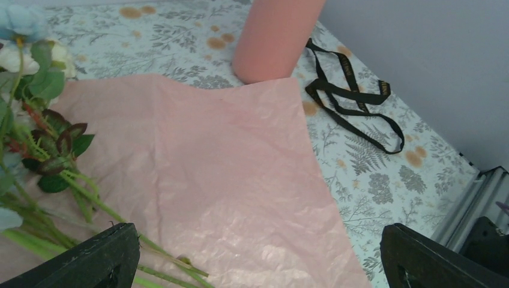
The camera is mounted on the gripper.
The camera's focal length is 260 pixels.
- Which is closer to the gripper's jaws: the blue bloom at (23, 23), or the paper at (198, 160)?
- The paper
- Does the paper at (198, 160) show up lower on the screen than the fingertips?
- No
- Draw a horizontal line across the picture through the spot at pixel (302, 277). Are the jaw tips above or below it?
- Above
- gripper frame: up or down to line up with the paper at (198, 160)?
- Down
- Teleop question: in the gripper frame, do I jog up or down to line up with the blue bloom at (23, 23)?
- Up
